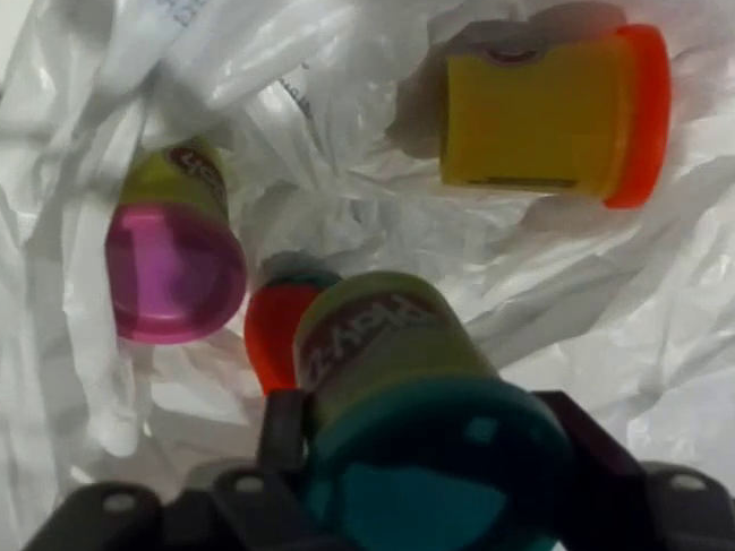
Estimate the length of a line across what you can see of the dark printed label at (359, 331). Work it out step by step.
Real size ≈ 2.9 cm
Edge pixels: (298, 363), (420, 300)
Apparent size = √((420 - 298)² + (363 - 300)²) = 137 px
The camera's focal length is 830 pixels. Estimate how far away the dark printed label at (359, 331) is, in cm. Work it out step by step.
Distance from the camera = focal length · real size / apparent size = 830 · 2.9 / 137 = 17.6 cm
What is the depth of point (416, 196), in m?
0.269
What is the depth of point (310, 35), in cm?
19.8
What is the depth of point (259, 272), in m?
0.288
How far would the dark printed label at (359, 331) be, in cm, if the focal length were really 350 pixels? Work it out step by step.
Distance from the camera = focal length · real size / apparent size = 350 · 2.9 / 137 = 7.4 cm
